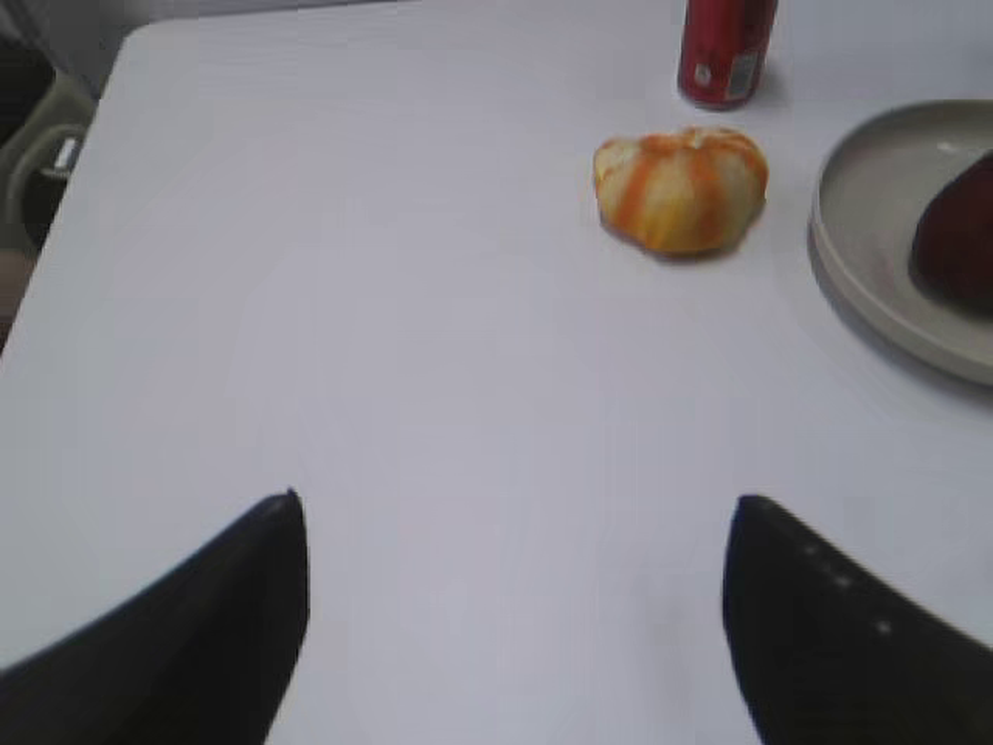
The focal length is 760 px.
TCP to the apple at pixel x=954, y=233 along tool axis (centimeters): 28.3
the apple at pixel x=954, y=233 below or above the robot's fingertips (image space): above
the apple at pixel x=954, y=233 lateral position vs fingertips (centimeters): right 22.4
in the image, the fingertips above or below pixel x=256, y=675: above
